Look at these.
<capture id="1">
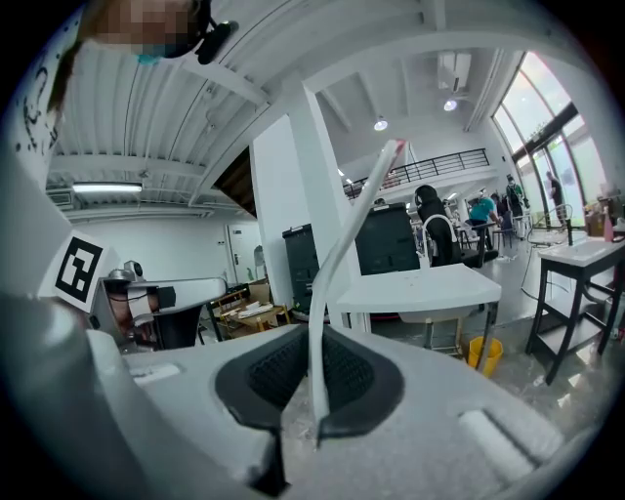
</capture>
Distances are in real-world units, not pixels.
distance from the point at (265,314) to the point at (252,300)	836 mm
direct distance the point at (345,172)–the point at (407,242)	6340 mm
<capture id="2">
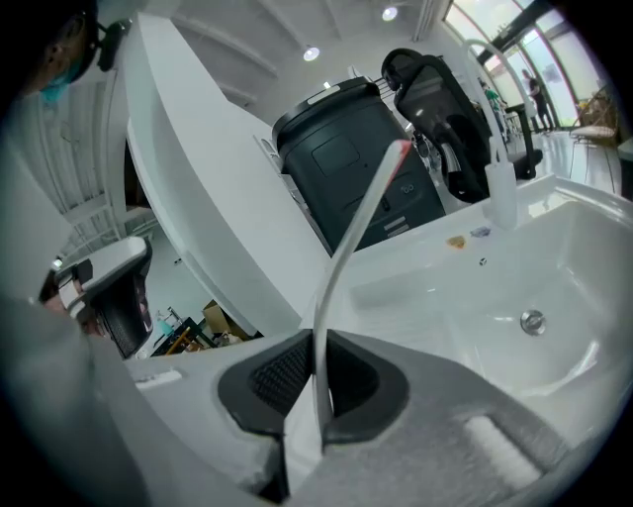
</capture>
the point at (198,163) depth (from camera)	197 mm
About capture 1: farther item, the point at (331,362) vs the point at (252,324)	the point at (252,324)
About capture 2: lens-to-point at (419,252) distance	270 mm
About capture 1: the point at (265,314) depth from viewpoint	1000 mm
